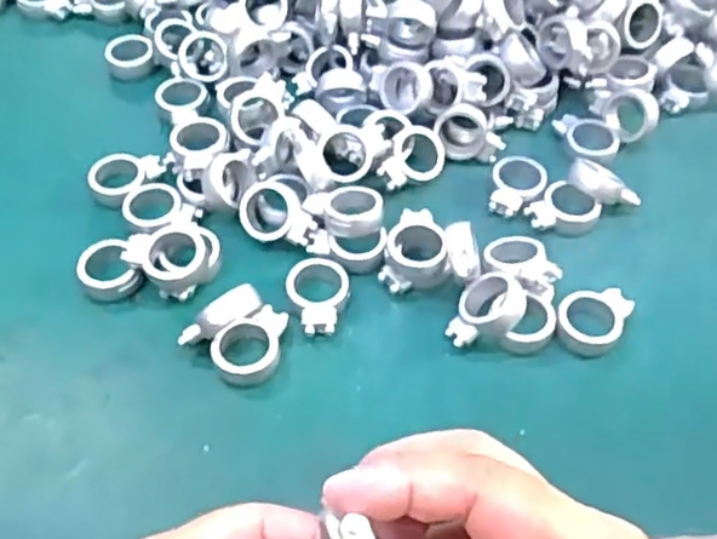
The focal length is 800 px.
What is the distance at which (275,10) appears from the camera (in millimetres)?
427

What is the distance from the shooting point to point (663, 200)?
0.368m

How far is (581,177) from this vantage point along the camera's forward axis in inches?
14.05

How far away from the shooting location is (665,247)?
35.1 cm

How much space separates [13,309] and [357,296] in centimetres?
14.2

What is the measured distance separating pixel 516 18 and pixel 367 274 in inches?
6.20

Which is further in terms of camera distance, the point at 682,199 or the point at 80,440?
the point at 682,199

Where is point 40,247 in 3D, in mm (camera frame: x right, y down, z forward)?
(-139, -10, 353)

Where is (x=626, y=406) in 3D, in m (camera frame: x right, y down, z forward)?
(0.103, 0.052, 0.305)

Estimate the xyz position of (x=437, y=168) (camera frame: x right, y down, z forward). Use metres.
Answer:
(0.037, -0.047, 0.369)

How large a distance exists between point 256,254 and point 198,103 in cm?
9.9

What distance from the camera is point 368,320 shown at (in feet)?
1.073

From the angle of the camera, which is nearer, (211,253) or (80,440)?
(80,440)

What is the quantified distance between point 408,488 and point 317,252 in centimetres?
15.8

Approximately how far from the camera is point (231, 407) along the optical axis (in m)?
0.305

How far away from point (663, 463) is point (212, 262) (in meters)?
0.193

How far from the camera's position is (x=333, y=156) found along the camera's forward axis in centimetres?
37.1

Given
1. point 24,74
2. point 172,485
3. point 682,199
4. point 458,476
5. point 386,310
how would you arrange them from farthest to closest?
point 24,74 → point 682,199 → point 386,310 → point 172,485 → point 458,476

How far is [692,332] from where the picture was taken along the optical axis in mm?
324

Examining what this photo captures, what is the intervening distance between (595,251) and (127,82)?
25.5 cm

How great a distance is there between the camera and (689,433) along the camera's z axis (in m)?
0.299

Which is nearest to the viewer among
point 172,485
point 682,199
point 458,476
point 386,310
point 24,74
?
point 458,476

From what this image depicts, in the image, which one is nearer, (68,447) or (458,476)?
(458,476)
